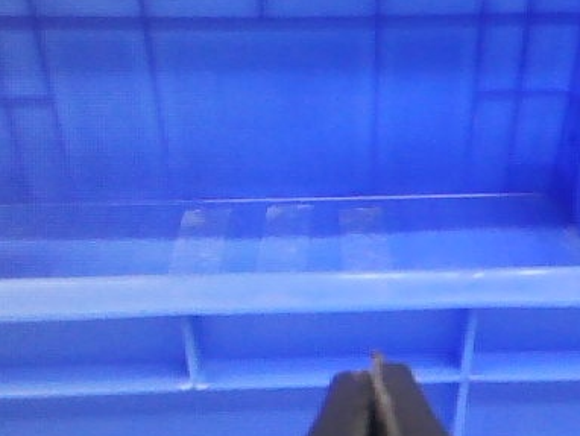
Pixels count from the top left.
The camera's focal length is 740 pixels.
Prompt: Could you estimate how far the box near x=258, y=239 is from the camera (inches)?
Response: Roughly 17.5 in.

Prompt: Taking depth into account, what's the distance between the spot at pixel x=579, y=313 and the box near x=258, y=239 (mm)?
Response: Roughly 290 mm.

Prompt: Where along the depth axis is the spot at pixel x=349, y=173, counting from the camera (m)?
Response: Roughly 0.466 m.

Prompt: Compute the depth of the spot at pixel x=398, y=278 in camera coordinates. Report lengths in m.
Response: Roughly 0.170 m.

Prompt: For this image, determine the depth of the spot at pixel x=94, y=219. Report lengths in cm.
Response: Roughly 47.2 cm.

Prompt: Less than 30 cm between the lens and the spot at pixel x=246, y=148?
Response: No.

